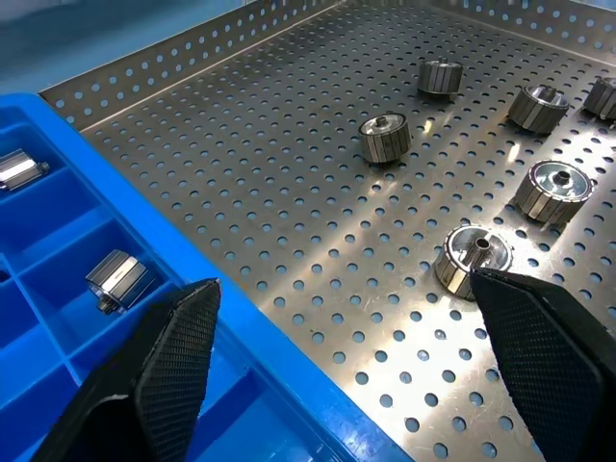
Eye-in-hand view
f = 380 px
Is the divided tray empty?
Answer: No, it holds metal parts.
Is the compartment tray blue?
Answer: Yes, the compartment tray is blue.
Am I right that pixel (x=100, y=119) is closer to the camera than the roller at (x=472, y=260), or not?
Answer: no
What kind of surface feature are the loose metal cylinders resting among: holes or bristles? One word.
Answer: Holes
Pixel (x=314, y=19) is how far from the camera? I need it in meters.
Answer: 0.435
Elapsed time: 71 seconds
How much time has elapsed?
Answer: 71 seconds have elapsed.
